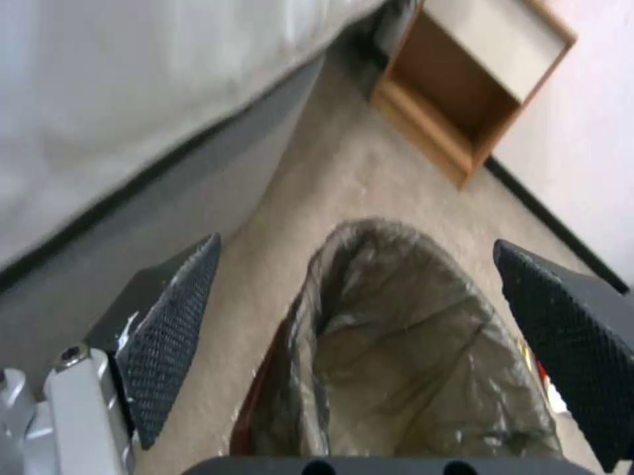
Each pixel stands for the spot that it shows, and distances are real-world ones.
Question: What's the distance between the point at x=430, y=371 and the point at x=579, y=167?
Answer: 48.6 in

Question: What's the distance between the point at x=269, y=417 and the point at x=345, y=91?
Answer: 36.5 in

Question: What's the distance between the point at x=421, y=445 and the point at x=363, y=106?
Answer: 32.7 in

Question: How far away from the viewer does the point at x=430, y=371 sit?
Answer: 14.4 in

Question: The point at x=269, y=417 is it farther from camera than the point at x=345, y=91? Reply YES or NO.
Answer: NO

Question: Which one is deeper in the image, the point at x=552, y=181 or the point at x=363, y=106?
Answer: The point at x=552, y=181

